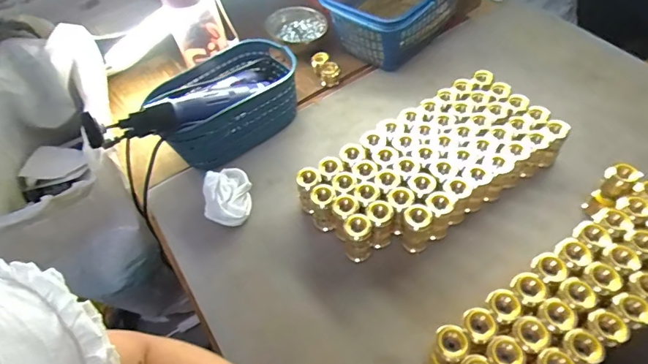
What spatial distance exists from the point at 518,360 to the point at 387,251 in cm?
19.7

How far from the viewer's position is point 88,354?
0.277 meters

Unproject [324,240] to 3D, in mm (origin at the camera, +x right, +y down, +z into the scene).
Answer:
(0, 76, 553)

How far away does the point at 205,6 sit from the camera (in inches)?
25.65

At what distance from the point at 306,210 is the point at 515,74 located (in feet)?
1.329

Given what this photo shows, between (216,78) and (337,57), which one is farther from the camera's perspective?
(337,57)

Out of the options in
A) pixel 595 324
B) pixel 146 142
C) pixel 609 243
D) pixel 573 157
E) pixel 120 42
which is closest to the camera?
pixel 595 324

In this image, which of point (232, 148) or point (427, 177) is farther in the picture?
point (232, 148)

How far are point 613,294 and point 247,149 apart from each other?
1.599 ft

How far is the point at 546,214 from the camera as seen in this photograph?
1.794 ft

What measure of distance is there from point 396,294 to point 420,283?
0.105ft

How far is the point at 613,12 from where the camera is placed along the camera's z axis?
4.350 ft

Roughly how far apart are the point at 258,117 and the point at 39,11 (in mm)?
517

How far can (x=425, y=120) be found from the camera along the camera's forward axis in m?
0.583

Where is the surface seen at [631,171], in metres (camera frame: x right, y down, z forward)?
(0.345, -0.012, 0.478)

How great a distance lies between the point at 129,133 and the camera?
0.571 meters

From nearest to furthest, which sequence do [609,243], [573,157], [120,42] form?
[609,243] < [573,157] < [120,42]

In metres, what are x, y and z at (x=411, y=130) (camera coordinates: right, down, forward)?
(0.118, -0.070, 0.576)

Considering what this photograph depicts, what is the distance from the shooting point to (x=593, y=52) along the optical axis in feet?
2.185

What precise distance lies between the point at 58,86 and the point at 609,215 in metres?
0.851

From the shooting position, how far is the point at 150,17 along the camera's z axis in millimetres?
695

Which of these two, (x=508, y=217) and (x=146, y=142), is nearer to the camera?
(x=508, y=217)

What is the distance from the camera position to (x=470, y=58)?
2.370ft
